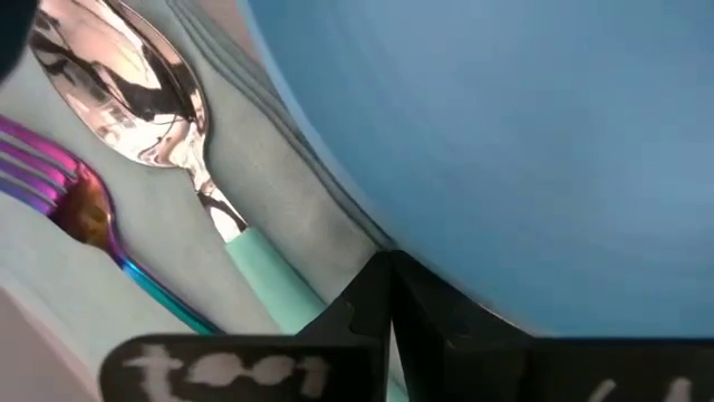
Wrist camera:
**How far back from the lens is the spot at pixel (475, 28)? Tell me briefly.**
Around 3.9 inches.

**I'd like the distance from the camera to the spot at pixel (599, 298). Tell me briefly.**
The spot at pixel (599, 298) sits about 4.4 inches away.

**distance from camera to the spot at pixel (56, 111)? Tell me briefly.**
Looks like 4.6 inches.

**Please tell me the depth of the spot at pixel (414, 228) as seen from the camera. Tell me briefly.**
4.5 inches, roughly.

